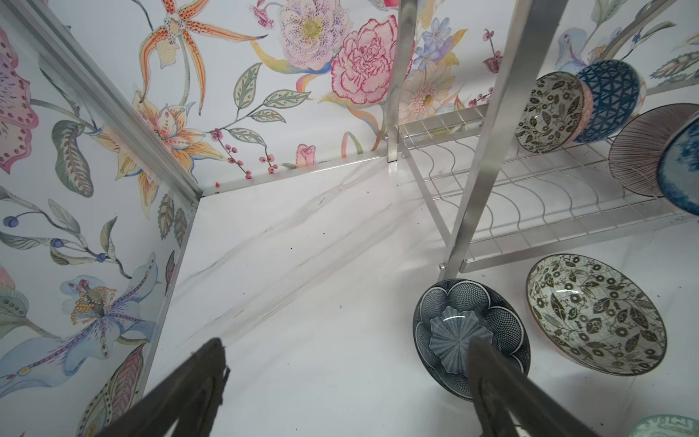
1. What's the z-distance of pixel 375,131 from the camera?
54.7 centimeters
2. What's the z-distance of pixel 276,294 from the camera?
38.4 centimeters
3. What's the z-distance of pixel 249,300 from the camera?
38.5 centimeters
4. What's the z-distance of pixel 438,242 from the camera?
39.4 centimeters
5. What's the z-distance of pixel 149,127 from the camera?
46.2 centimeters
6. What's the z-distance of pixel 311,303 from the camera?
36.8 centimeters
